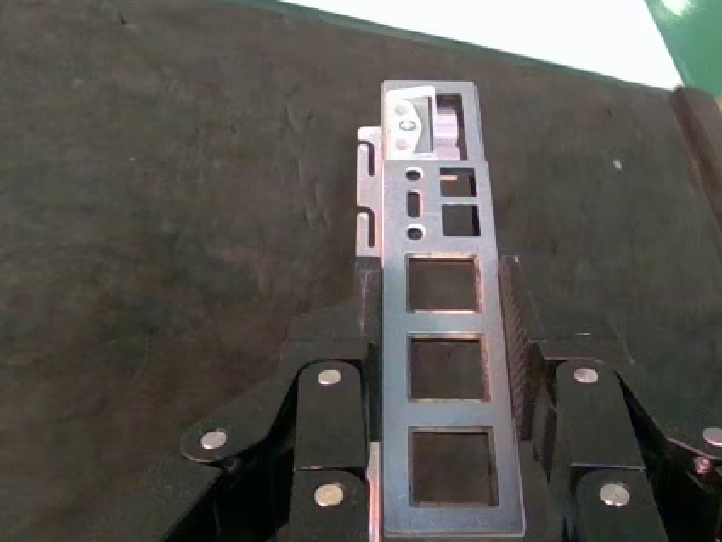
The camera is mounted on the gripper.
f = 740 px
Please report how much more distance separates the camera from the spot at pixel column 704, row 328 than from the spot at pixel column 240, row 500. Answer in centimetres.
about 18.4 centimetres
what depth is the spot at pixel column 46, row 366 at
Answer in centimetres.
about 19.8 centimetres
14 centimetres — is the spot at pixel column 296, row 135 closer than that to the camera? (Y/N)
N
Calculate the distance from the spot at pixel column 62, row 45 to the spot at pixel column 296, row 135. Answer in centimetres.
about 7.9 centimetres
